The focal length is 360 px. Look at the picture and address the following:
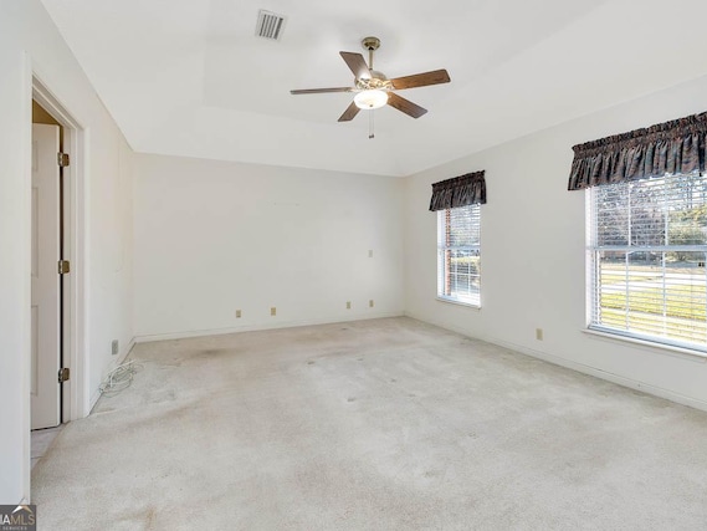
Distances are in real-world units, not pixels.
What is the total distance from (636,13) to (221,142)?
4.39 metres

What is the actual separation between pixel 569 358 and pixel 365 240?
11.5 ft

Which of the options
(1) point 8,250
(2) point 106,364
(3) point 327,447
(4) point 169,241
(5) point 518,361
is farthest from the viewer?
(4) point 169,241

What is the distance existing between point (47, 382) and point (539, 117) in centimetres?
485

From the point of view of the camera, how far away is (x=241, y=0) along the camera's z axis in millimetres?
2359

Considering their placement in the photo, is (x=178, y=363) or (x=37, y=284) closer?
(x=37, y=284)

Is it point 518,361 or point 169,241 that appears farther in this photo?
point 169,241

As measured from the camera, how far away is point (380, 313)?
20.7ft

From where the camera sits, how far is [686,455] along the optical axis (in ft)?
6.89

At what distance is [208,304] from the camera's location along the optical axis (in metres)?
5.11

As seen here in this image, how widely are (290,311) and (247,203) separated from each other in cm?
178

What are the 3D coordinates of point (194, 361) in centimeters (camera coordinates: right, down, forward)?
(-177, 106, 397)

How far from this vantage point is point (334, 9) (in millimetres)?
2477

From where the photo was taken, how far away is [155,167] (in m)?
4.81

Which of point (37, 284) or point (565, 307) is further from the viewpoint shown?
point (565, 307)

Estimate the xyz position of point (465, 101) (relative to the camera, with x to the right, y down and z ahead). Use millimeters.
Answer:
(1209, -1774, 3852)

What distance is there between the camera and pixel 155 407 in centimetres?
281

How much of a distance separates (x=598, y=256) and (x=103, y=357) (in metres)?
4.68

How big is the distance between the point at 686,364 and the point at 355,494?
279cm

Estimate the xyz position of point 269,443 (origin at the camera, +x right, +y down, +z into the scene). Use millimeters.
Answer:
(-545, 1144, 2298)

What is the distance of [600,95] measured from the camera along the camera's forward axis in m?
3.15

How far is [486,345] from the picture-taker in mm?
4503

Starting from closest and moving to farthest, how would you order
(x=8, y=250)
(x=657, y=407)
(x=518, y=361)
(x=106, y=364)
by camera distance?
(x=8, y=250) → (x=657, y=407) → (x=106, y=364) → (x=518, y=361)
